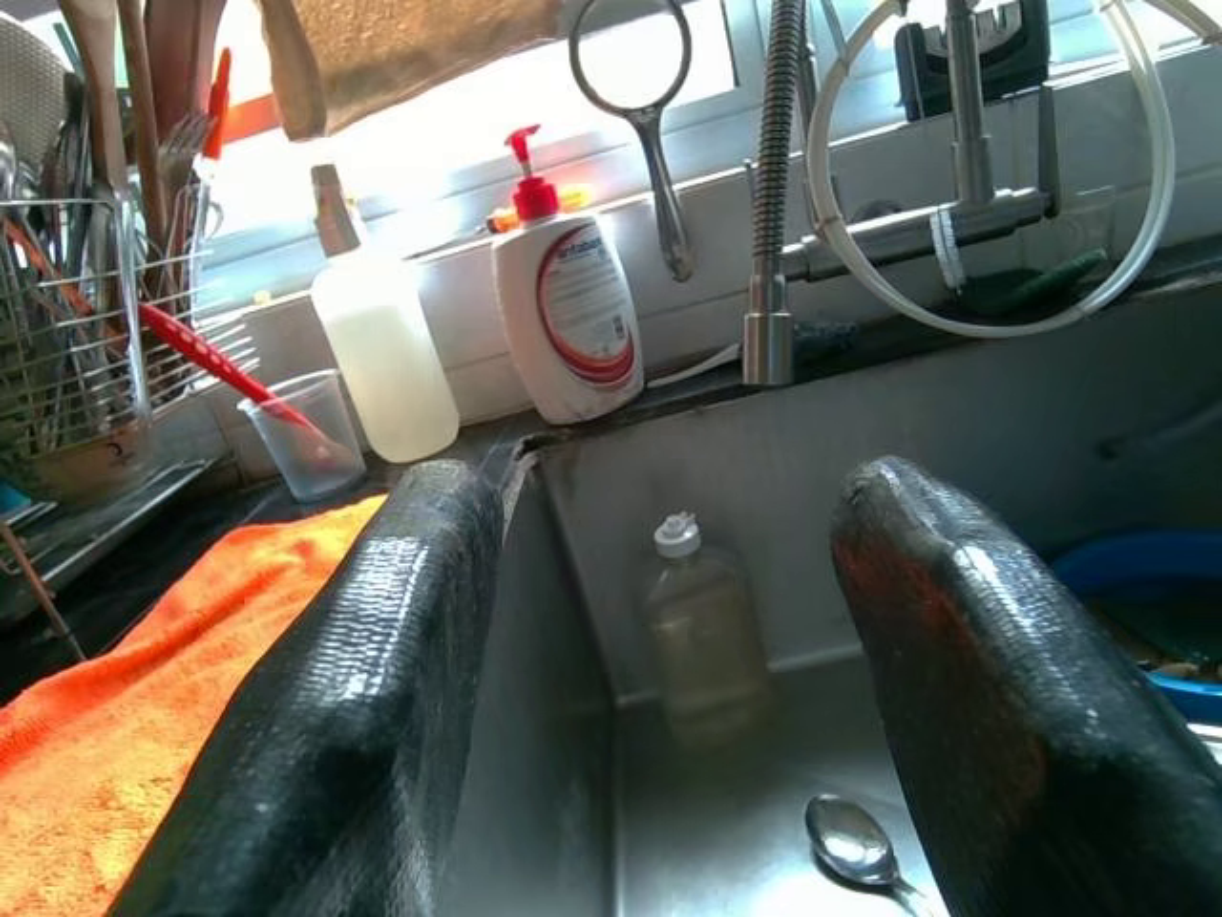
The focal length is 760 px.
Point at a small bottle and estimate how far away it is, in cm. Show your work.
Location: (705, 629)
Endpoints: (651, 635), (756, 616)
Size in pixels = sqrt((756 - 651)^2 + (635 - 616)^2) = 107 px
Real size: about 7.5 cm
Distance from the camera = focal length * real size / size in pixels = 760 * 7.5 / 107 = 53.3 cm
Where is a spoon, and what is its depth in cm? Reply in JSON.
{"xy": [856, 845], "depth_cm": 42.2}
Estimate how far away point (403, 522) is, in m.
0.077
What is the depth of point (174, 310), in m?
0.491
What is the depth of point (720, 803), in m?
0.481
